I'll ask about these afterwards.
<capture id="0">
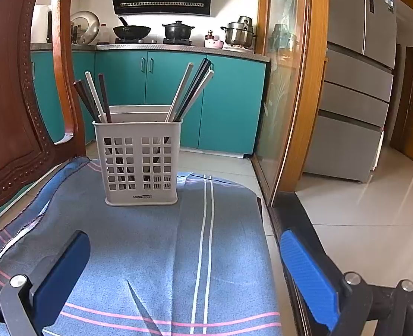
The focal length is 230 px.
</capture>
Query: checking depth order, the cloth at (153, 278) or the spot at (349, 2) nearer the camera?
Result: The cloth at (153, 278).
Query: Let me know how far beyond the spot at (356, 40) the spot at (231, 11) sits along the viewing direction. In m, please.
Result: 0.538 m.
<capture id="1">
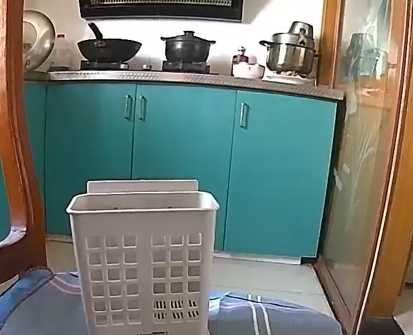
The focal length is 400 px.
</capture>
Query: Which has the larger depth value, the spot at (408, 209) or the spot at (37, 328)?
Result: The spot at (408, 209).
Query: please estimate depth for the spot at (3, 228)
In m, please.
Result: 1.386 m.
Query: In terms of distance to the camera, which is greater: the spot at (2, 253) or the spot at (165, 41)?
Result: The spot at (165, 41).
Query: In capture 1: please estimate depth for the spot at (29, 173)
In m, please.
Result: 0.475 m.
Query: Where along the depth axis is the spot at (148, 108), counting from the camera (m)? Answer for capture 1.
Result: 1.671 m.
